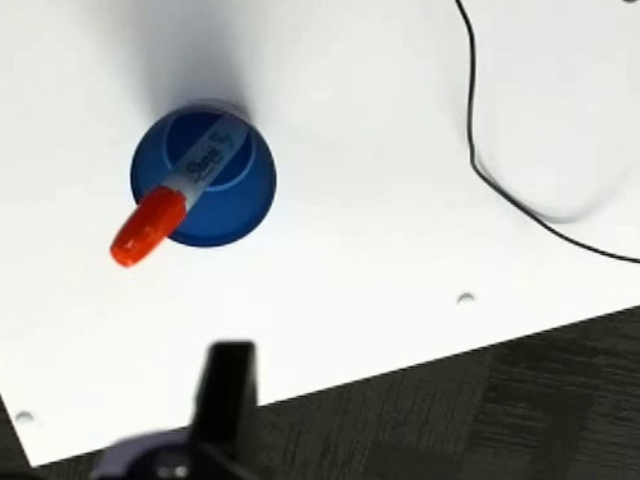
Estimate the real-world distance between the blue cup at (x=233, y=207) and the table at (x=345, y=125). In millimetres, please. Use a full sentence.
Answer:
The distance from the blue cup at (x=233, y=207) to the table at (x=345, y=125) is 100 millimetres.
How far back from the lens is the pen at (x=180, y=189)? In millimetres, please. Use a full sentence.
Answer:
The pen at (x=180, y=189) appears at a camera distance of 493 millimetres.
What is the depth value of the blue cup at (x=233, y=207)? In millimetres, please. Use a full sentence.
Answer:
The range from the camera to the blue cup at (x=233, y=207) is 513 millimetres.
